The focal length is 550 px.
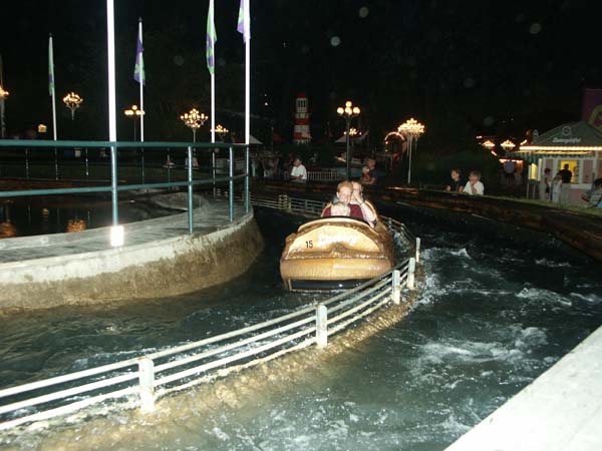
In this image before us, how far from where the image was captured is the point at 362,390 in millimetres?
5344

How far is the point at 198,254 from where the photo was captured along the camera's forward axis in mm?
9086

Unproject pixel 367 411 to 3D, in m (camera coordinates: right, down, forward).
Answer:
(0.59, 1.66, 4.92)

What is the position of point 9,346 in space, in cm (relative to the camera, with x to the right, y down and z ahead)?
(-324, 135, 615)

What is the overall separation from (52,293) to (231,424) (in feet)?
12.6

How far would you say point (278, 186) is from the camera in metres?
25.8

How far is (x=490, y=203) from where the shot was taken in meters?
17.8

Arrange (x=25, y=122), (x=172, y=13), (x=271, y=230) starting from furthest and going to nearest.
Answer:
(x=172, y=13) → (x=25, y=122) → (x=271, y=230)

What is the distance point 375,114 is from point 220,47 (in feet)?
74.4

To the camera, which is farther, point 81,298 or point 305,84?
point 305,84

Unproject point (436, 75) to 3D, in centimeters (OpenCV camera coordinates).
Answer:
(1394, -1538, 5666)

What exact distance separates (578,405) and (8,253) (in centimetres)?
708

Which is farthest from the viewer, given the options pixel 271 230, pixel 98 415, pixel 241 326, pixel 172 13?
pixel 172 13

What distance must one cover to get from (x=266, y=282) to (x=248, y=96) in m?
5.73

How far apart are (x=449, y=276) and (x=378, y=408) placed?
595cm

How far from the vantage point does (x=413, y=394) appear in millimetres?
5316

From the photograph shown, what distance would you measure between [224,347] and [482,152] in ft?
117

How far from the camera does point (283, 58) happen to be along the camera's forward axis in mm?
74562

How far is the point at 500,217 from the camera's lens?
55.0ft

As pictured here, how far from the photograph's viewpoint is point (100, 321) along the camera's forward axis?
705 centimetres

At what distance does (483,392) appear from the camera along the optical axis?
17.7 feet

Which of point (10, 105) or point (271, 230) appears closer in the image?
point (271, 230)

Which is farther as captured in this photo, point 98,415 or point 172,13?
point 172,13
